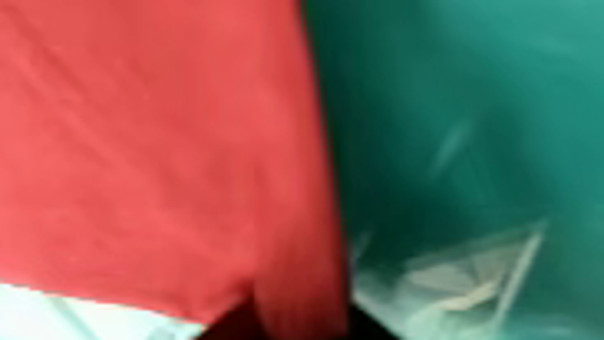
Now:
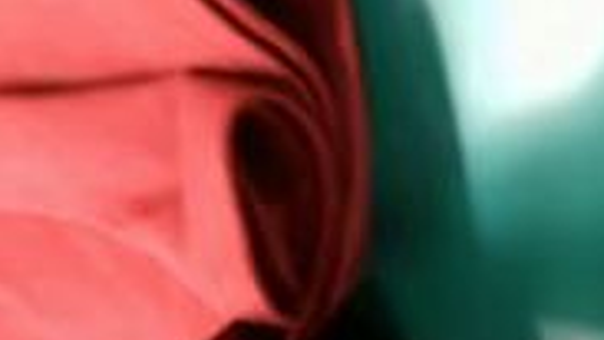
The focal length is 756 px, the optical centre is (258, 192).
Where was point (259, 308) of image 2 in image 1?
moved
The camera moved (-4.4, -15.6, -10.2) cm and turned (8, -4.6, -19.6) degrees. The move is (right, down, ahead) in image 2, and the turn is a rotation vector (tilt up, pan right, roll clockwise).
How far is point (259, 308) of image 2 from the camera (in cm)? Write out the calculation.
Same point in image 1: it moved, so can't triangulate
Depth by eye ~ 14.4 cm
